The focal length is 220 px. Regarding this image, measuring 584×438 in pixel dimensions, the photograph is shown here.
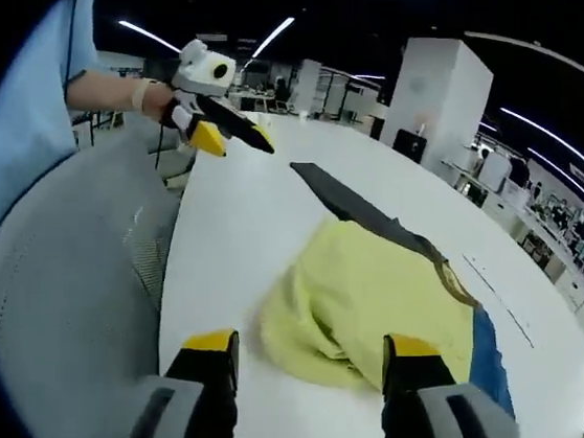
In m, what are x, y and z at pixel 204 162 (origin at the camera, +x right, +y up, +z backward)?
(-0.230, 0.149, -0.536)

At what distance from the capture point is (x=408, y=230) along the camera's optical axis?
0.423 meters

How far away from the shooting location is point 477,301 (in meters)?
0.258

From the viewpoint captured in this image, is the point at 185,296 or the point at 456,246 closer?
the point at 185,296

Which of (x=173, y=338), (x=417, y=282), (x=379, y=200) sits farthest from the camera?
(x=379, y=200)

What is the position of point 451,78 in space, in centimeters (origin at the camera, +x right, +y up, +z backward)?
(190.1, 178.4, -177.2)

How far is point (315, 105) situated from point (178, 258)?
21.879 feet

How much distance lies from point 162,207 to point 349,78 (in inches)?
260.44

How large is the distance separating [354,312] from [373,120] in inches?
150.59

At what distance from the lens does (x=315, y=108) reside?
19.575ft

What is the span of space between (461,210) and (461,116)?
2549mm

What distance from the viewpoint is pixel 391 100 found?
2778 mm

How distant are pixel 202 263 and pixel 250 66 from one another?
705.0 cm

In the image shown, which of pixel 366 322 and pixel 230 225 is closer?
pixel 366 322

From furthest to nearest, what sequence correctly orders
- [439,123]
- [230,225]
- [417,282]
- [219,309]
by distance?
[439,123] > [230,225] > [417,282] > [219,309]

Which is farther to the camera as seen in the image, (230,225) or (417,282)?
(230,225)

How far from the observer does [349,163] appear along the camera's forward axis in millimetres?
735

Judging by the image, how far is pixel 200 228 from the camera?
318 millimetres

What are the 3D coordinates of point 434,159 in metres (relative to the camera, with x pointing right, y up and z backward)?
(1.800, 0.794, -2.325)

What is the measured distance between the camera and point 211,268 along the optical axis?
259mm

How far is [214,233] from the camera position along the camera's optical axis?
1.028 feet

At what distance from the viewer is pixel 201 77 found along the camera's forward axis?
8.85 inches

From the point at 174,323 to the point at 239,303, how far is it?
7.6cm
